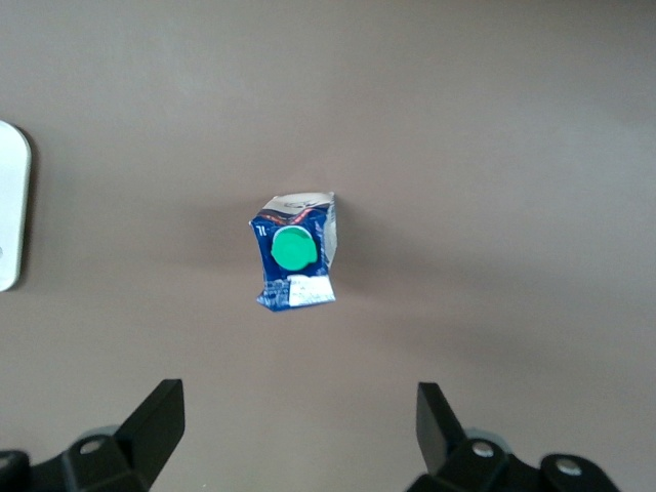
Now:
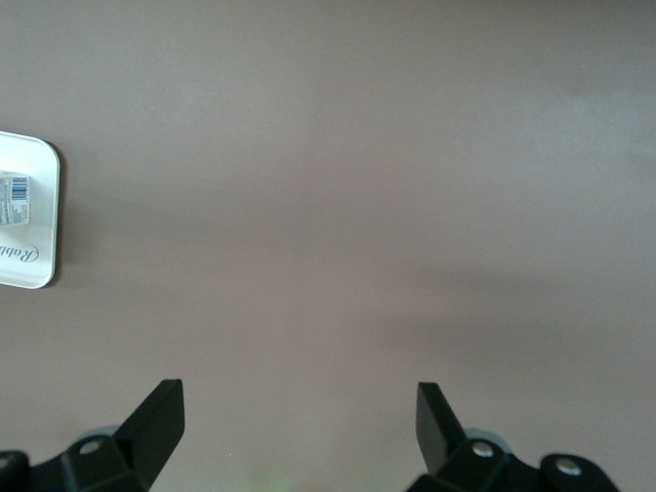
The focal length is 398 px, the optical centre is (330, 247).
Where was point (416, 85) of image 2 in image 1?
[446, 98]
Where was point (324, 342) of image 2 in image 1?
[317, 373]
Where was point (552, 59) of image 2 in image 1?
[604, 82]
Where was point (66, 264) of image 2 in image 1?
[33, 266]
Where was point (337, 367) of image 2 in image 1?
[329, 400]
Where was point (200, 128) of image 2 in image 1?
[195, 125]
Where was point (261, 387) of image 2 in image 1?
[244, 416]
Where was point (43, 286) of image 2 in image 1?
[6, 289]
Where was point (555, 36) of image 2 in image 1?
[610, 55]
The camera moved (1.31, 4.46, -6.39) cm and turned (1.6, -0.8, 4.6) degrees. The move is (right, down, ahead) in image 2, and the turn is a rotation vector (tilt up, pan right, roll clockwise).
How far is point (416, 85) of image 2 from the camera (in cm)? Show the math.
Same point in image 1: (446, 98)
Lens distortion: small
Without the rotation = (446, 98) rotated by (-1.6, 0.8, -4.6) degrees = (439, 101)
Parallax in x = 439 - 416 = 23 px
Pixels from centre = 439 - 330 = 109 px
Depth = (focal length * move right - pixels from centre * move ahead) / parallax = (398 * 1.31 - 109 * (-6.39)) / 23 = (521.38 - (-696.51)) / 23 = 1217.89 / 23 = 53.0 cm
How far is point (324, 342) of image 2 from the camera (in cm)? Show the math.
Same point in image 1: (317, 373)
Lens distortion: small
Without the rotation = (317, 373) rotated by (-1.6, 0.8, -4.6) degrees = (333, 386)
Parallax in y = 386 - 342 = 44 px
Pixels from centre = 386 - 247 = 139 px
Depth = (focal length * move down - pixels from centre * move ahead) / parallax = (398 * 4.46 - 139 * (-6.39)) / 44 = (1775.08 - (-888.21)) / 44 = 2663.29 / 44 = 60.5 cm
